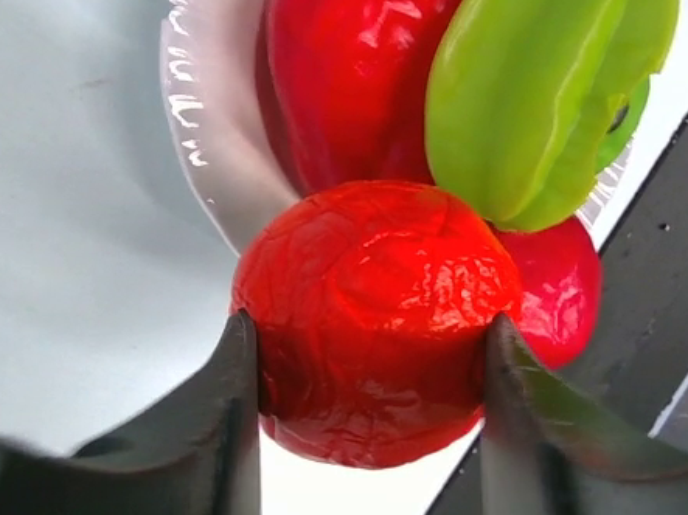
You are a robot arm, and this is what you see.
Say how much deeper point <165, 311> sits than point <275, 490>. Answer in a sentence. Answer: Point <165, 311> sits deeper in the scene than point <275, 490>, by 15.1 cm.
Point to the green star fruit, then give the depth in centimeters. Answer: <550, 61>, 15.1 cm
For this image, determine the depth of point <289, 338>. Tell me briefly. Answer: Point <289, 338> appears at a camera distance of 12.9 cm.
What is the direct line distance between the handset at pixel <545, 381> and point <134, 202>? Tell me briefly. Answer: I can't find the handset in this picture.
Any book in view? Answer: No
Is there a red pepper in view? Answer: Yes
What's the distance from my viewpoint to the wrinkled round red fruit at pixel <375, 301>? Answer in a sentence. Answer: From the look of it, the wrinkled round red fruit at pixel <375, 301> is 12.2 cm from the camera.
